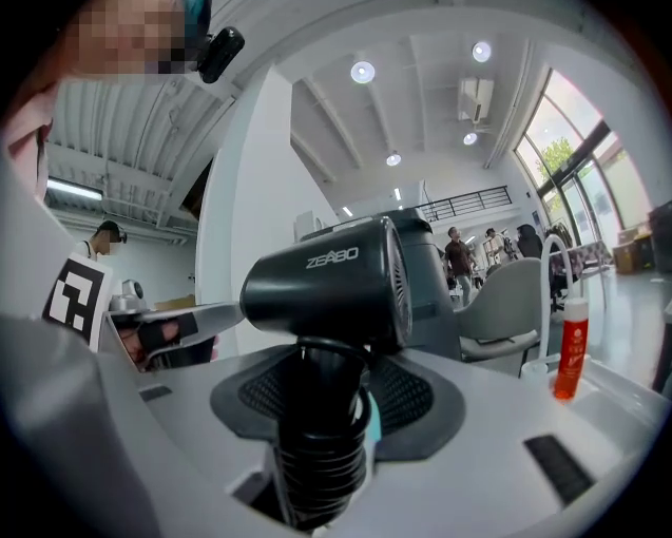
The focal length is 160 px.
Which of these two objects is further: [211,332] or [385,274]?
[211,332]

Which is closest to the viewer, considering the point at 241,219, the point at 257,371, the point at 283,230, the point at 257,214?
the point at 257,371

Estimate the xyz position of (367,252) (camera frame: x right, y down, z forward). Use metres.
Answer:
(0.017, -0.009, 0.084)

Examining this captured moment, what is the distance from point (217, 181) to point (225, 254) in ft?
1.00

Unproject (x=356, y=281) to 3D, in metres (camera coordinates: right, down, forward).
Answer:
(0.010, 0.006, 0.082)

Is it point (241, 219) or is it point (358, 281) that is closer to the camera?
point (358, 281)

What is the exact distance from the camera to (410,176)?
15.869 ft

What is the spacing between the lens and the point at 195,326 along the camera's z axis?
0.330 feet

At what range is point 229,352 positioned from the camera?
301mm

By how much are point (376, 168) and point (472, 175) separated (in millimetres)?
3457

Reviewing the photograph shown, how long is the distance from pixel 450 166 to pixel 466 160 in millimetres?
641

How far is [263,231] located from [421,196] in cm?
613.4

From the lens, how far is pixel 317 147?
14.460ft

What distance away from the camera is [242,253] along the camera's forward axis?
35.1 cm

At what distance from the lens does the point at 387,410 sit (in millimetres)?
78

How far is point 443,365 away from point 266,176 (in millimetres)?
611

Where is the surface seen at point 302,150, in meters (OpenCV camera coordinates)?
(-1.092, -3.823, 4.344)

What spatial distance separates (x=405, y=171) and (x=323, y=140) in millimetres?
3026

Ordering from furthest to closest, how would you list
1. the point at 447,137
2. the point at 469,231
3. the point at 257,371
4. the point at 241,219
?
1. the point at 469,231
2. the point at 447,137
3. the point at 241,219
4. the point at 257,371

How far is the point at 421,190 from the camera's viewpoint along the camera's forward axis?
16.145ft

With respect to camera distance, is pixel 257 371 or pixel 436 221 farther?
pixel 436 221

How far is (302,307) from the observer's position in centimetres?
9.4

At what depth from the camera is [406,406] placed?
0.06 metres
